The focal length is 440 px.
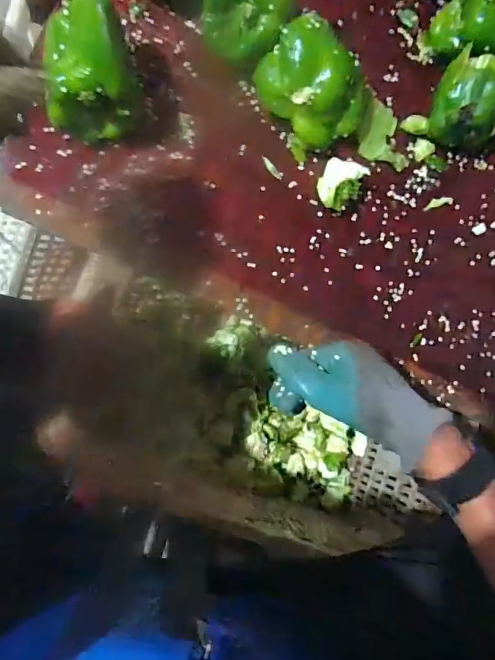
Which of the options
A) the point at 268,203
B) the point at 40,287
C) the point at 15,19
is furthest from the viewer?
the point at 40,287

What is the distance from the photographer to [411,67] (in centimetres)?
51.1

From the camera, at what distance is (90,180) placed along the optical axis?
427 millimetres

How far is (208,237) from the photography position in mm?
447

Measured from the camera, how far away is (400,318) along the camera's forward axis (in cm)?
47.6

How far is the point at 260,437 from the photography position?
0.704 m

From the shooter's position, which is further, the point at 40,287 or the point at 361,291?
the point at 40,287

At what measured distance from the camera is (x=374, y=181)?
477 mm

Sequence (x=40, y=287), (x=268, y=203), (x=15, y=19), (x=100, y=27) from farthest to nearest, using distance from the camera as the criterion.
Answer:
(x=40, y=287), (x=15, y=19), (x=268, y=203), (x=100, y=27)

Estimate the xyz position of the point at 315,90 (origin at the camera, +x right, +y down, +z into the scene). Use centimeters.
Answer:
(6.4, -22.8, 41.4)

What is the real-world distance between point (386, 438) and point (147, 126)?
1.226 feet

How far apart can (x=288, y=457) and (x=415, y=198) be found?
1.499 ft

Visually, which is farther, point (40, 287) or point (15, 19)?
point (40, 287)

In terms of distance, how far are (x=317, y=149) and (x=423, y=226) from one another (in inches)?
5.60

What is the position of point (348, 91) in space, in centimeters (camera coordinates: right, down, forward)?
(9.8, -23.6, 43.1)

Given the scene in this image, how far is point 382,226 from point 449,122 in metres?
0.120

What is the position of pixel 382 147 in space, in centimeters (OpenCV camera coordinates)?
(14.5, -20.0, 48.0)

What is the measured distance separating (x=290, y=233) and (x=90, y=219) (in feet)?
0.677

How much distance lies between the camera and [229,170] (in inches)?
17.81

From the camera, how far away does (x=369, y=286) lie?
0.473 m

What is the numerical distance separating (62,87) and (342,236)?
30.2 centimetres

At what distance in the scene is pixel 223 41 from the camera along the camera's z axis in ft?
1.399

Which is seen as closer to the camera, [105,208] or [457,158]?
[105,208]
